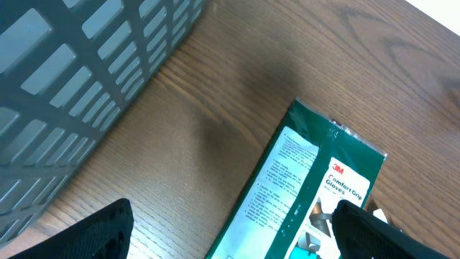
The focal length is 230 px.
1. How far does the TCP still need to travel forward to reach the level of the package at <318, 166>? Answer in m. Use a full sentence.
Along where the gripper points, the separation between its tips and the package at <318, 166> is 0.162m.
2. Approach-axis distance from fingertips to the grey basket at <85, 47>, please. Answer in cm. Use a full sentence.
The gripper's remaining advance to be level with the grey basket at <85, 47> is 5.2cm.
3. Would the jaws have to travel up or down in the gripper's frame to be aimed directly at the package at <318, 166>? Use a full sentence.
In the gripper's frame, the vertical direction toward the package at <318, 166> is down.
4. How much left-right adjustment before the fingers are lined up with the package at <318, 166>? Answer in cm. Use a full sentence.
I need to move sideways to line up with the package at <318, 166>, and the move is 10.6cm right.
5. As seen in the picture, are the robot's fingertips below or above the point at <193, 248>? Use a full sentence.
In the picture, the robot's fingertips are above the point at <193, 248>.
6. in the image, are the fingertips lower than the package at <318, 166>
Yes.
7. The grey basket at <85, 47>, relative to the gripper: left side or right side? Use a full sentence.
Measured against the claw, the grey basket at <85, 47> lies left.
